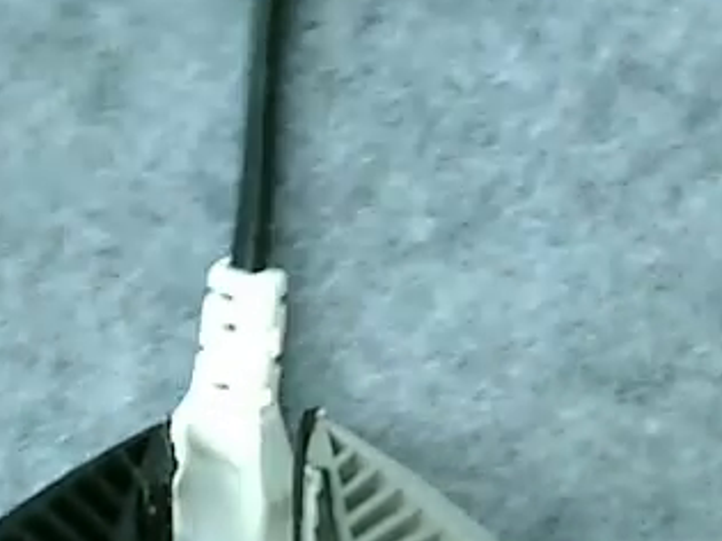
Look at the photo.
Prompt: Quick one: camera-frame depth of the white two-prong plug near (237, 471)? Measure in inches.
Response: Around 4.8 in.

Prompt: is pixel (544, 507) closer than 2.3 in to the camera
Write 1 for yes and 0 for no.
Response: 0

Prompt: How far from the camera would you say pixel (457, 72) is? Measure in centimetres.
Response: 11.5 cm, roughly.

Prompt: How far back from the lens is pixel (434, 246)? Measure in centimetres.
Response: 12.3 cm.

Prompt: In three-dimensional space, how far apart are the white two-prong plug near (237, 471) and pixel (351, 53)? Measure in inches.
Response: That's roughly 2.0 in.

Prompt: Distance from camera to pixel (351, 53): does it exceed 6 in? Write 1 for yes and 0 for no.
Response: 0

